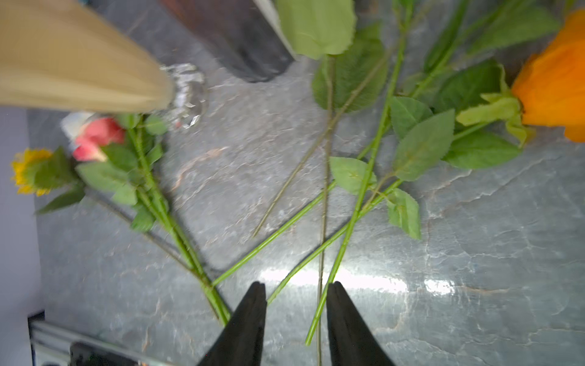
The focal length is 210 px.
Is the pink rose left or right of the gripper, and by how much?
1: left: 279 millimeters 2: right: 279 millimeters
1: left: 279 millimeters
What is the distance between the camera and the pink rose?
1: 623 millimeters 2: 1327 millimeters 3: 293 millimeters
3: 293 millimeters
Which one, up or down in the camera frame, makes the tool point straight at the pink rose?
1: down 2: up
2: up
